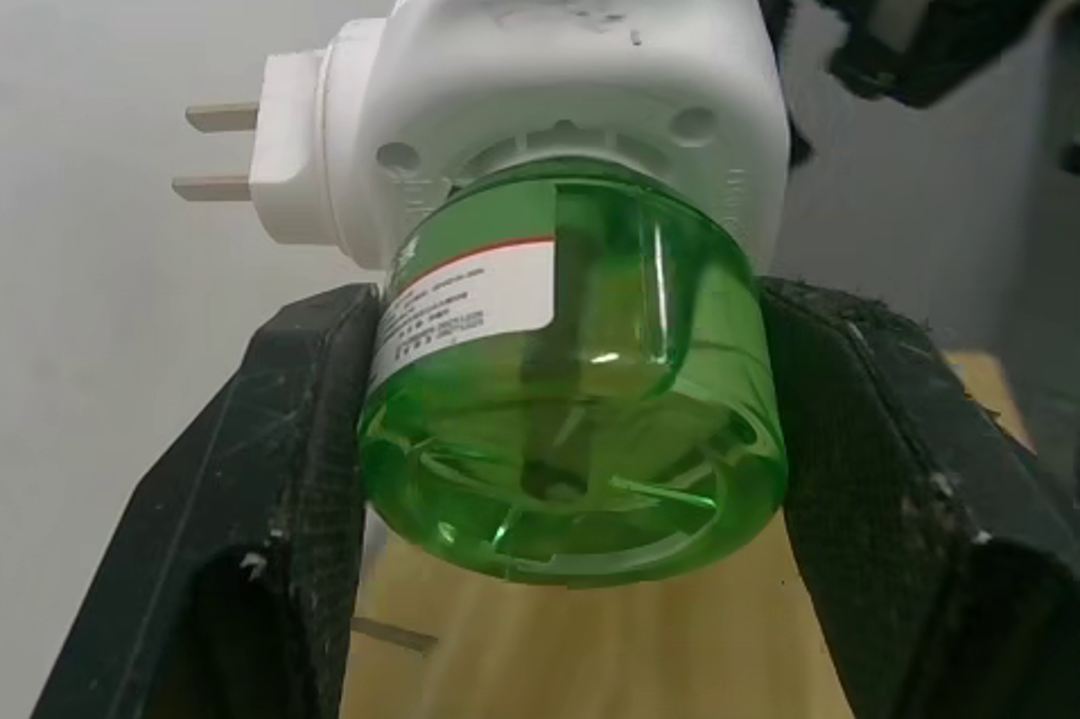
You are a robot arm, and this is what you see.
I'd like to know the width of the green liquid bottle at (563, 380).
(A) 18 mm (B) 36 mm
B
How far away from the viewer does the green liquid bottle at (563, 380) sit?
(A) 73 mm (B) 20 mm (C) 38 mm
A
